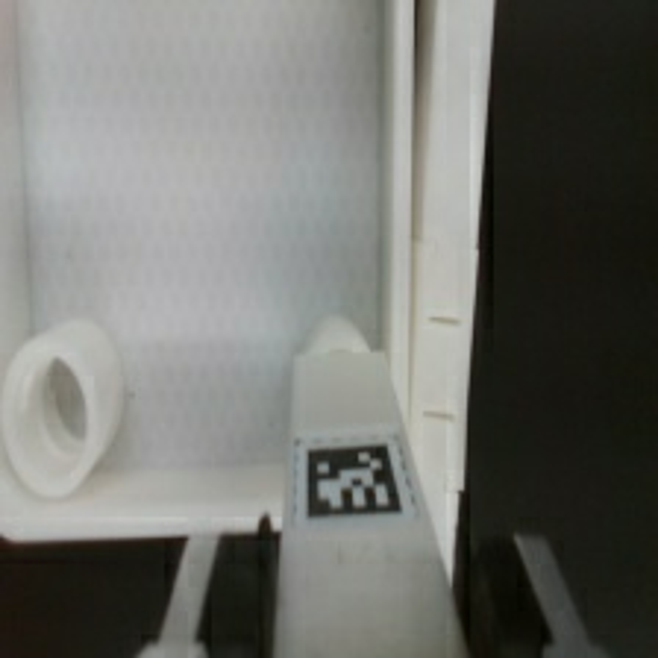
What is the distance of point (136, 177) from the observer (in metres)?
0.184

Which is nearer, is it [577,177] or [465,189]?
[465,189]

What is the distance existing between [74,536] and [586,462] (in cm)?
21.0

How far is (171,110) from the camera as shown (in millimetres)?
183

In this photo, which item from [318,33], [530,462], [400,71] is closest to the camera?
[400,71]

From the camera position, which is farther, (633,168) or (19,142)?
(633,168)

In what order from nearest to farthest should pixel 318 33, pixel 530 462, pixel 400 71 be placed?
pixel 400 71, pixel 318 33, pixel 530 462

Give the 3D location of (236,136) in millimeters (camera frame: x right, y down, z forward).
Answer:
(-39, -42, 186)

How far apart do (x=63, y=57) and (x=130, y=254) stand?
4.8cm

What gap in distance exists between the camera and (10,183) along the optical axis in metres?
0.171

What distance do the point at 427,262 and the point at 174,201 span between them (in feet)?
0.329

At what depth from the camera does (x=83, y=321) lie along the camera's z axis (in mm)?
181

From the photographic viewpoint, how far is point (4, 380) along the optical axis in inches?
6.84

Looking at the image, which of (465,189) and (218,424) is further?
(218,424)

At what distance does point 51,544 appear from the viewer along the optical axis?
0.196 meters

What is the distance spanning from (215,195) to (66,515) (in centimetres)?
8.6

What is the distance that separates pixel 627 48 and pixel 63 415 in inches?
9.78

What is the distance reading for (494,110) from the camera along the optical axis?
0.193 meters

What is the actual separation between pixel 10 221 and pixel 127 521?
3.01 inches

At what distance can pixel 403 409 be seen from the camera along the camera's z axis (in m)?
0.171

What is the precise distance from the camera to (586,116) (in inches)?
7.72

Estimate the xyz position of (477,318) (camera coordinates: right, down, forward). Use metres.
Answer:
(0.062, -0.001, 0.199)

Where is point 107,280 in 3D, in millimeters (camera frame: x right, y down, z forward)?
(-91, -10, 187)
